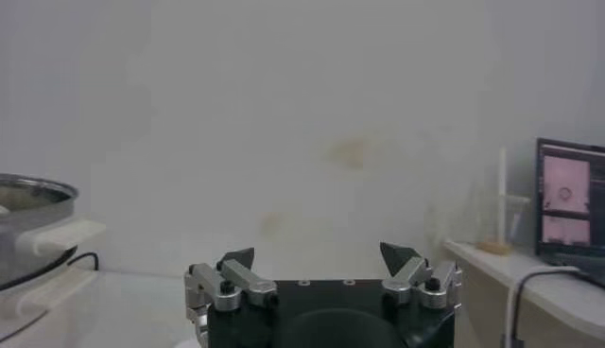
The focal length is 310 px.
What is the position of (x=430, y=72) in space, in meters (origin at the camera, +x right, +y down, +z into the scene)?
(0.273, -0.232, 0.672)

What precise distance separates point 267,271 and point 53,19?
67.7 cm

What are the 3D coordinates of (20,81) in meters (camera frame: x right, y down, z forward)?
(-0.579, -0.199, 0.628)

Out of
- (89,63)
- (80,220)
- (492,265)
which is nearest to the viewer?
(80,220)

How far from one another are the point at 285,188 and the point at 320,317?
54.6 cm

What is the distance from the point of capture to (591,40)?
0.694 meters

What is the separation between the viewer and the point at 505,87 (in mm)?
690

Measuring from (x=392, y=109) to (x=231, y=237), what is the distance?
44.9cm

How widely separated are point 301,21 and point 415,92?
286 millimetres

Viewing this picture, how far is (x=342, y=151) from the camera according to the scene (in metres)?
0.676

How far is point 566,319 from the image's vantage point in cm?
39.6

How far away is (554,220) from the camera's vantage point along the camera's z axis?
641 millimetres

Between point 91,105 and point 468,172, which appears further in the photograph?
point 468,172

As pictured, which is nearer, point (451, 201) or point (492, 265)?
point (492, 265)

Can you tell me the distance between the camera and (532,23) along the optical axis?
2.230 ft

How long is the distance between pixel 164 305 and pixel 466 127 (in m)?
0.718

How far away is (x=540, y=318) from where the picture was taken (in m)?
0.503

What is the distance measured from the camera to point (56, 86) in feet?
2.073

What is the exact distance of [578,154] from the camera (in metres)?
0.671

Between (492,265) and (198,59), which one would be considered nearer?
(492,265)

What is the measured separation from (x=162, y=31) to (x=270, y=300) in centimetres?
66.3

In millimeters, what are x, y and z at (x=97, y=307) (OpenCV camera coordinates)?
(-357, 221, 531)

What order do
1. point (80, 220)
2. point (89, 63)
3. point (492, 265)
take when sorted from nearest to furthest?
1. point (80, 220)
2. point (492, 265)
3. point (89, 63)
